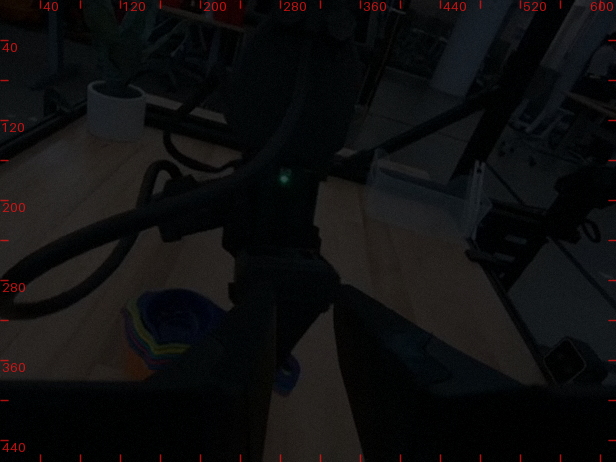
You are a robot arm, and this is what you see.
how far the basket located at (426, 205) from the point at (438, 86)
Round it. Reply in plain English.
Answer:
From the basket located at (426, 205) to the point at (438, 86) it is 492 cm.
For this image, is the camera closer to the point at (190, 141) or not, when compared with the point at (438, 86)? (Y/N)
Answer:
Y
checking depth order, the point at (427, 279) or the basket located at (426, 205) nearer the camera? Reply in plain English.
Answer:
Between the basket located at (426, 205) and the point at (427, 279), the nearer to the camera turns out to be the point at (427, 279).
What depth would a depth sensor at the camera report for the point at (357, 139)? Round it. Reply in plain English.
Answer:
The scene depth at the point at (357, 139) is 335 cm.
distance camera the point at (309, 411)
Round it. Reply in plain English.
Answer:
Seen from the camera, the point at (309, 411) lies at a depth of 36 cm.
